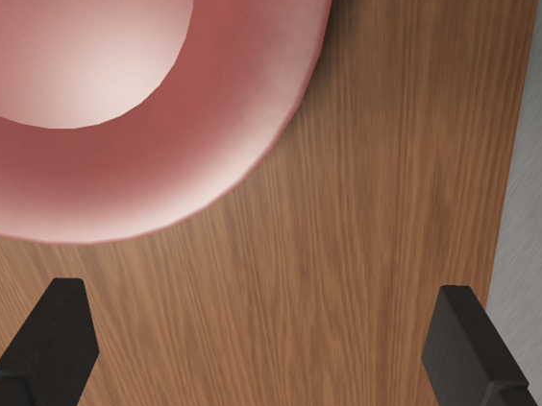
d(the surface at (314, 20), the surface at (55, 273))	0.176 m
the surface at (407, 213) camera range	0.195 m
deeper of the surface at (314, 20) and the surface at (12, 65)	the surface at (12, 65)
